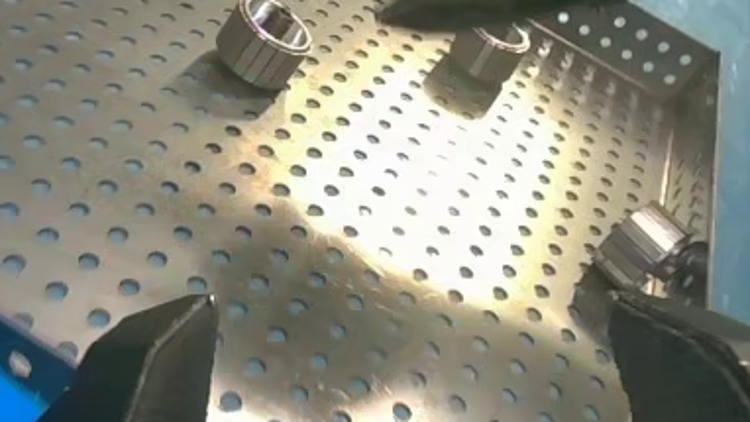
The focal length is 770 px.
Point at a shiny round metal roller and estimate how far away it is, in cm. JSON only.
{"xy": [262, 40], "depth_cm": 30.8}
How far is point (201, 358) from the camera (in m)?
0.10
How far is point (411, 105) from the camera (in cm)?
36.2
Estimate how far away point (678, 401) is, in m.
0.08
